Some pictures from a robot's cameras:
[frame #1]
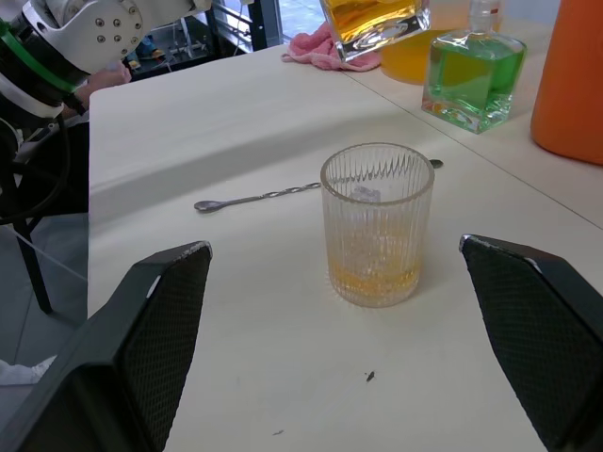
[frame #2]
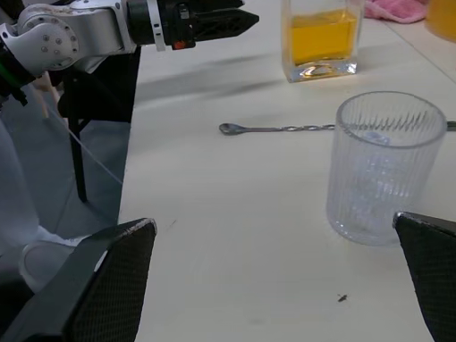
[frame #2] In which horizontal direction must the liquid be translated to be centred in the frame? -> left
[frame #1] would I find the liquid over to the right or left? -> right
